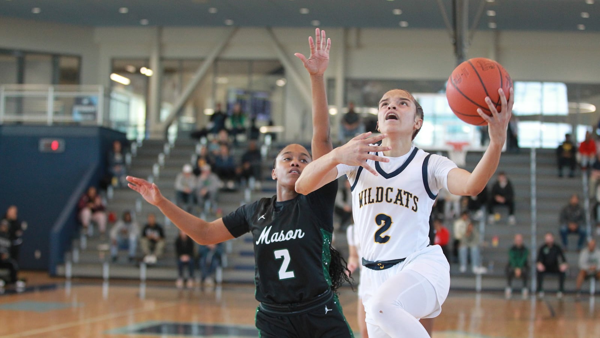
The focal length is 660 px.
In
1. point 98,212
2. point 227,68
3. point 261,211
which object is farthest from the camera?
point 227,68

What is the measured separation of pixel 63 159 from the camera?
736 inches

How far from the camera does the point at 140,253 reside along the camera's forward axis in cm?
1652

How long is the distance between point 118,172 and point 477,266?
1021cm

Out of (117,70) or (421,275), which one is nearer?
(421,275)

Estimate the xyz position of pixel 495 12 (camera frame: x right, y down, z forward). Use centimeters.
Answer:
(570, -455, 1917)

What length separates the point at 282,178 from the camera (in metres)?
3.90

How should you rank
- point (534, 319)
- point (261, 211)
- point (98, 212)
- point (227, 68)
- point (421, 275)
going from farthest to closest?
point (227, 68) → point (98, 212) → point (534, 319) → point (261, 211) → point (421, 275)

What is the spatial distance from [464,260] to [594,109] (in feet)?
31.6

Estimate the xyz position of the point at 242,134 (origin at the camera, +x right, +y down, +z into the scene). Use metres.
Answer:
(-1.89, -1.12, 21.39)

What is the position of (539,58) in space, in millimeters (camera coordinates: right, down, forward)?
(8025, -3695, 22047)

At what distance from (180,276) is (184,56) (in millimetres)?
10972

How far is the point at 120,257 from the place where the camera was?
16.6 meters

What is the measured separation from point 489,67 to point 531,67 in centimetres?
1984

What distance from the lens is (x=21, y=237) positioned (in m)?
18.7

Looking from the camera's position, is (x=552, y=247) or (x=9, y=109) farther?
(x=9, y=109)

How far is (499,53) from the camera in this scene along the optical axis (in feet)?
72.5

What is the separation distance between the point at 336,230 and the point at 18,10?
1226 cm

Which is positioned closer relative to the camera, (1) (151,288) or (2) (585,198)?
(1) (151,288)

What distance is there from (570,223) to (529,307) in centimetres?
433

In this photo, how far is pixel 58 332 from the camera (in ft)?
28.5

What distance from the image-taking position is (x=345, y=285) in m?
15.3

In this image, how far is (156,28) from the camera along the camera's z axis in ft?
76.5
